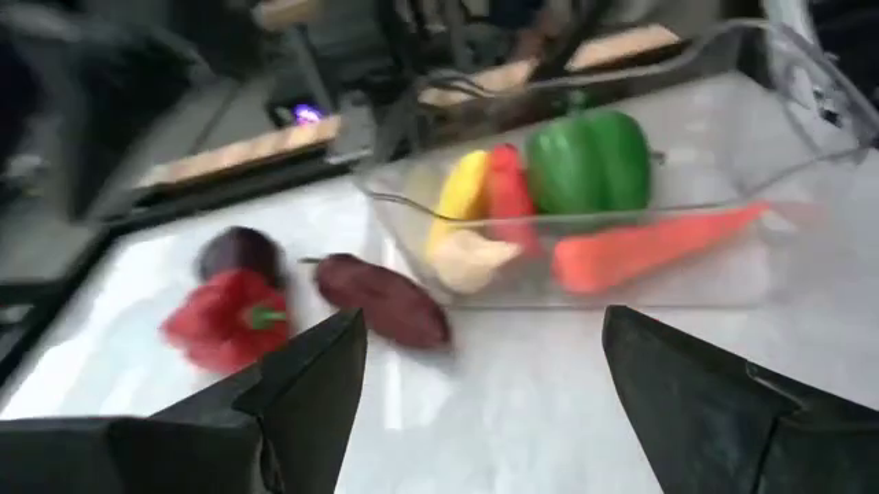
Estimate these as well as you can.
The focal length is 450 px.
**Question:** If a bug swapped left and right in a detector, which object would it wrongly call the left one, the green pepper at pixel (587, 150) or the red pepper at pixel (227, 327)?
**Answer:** The green pepper.

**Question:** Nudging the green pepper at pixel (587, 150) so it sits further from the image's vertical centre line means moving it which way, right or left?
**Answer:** Right.

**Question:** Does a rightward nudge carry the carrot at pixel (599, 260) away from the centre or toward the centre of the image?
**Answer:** Away from the centre.

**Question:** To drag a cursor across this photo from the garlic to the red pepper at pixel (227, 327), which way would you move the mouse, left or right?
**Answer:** Left.

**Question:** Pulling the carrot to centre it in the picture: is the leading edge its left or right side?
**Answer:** Left.

